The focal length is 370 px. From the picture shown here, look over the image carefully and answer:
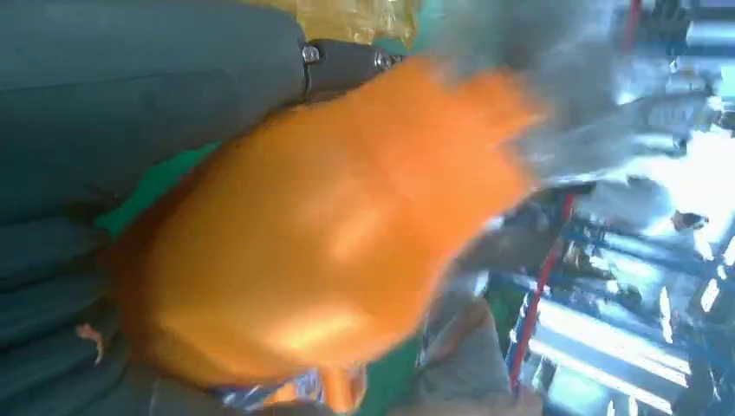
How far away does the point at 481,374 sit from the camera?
0.91 metres

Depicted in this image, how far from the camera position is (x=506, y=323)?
2.14 m

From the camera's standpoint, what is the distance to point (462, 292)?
1.05m

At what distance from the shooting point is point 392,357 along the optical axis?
77.0 cm

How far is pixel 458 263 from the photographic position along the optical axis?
86.6 cm

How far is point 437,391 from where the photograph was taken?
2.917 feet

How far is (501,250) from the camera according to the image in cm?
86.3

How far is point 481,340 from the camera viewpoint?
3.266ft

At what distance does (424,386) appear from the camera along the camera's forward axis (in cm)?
90.6
